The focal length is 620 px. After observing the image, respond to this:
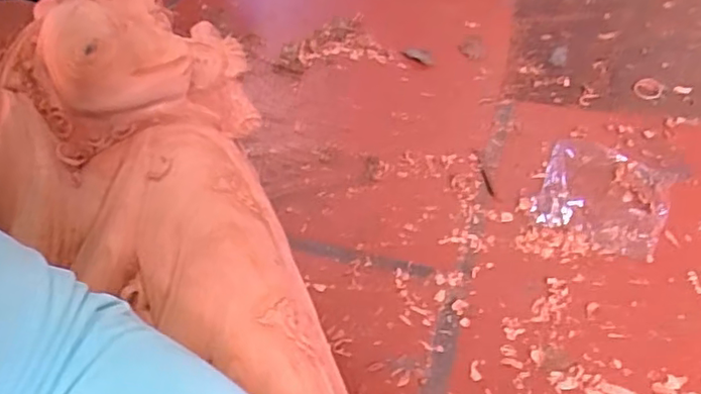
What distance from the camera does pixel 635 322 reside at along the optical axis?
1.921 feet

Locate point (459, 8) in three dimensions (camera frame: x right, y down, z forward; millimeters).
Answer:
(176, -304, 1002)

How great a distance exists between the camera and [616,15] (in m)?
0.889

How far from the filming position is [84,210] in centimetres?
41.0

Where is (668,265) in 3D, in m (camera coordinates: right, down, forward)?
(0.320, 0.068, 0.623)

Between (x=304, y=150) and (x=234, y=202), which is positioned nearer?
(x=234, y=202)

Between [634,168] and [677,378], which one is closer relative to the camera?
[677,378]

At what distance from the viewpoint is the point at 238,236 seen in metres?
0.368

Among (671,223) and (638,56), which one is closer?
(671,223)

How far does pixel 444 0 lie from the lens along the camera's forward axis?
99.4 centimetres

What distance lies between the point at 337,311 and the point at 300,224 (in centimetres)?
11.3

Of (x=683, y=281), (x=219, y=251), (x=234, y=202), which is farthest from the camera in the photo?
(x=683, y=281)

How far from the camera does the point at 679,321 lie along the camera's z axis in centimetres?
58.5

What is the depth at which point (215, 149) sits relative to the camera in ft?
1.428

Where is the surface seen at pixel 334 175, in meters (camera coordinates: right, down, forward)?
(-0.019, -0.025, 0.724)

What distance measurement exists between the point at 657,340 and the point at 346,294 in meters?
0.295

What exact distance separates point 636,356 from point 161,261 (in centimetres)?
44.0

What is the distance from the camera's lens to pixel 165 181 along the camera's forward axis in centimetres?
39.6

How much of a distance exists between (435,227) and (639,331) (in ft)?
0.722

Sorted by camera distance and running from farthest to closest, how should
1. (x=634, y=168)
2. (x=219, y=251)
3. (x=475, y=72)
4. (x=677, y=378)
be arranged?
(x=475, y=72)
(x=634, y=168)
(x=677, y=378)
(x=219, y=251)

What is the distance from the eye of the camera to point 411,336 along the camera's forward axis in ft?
1.958

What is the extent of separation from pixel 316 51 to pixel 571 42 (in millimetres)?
354

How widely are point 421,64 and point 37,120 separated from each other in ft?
1.643
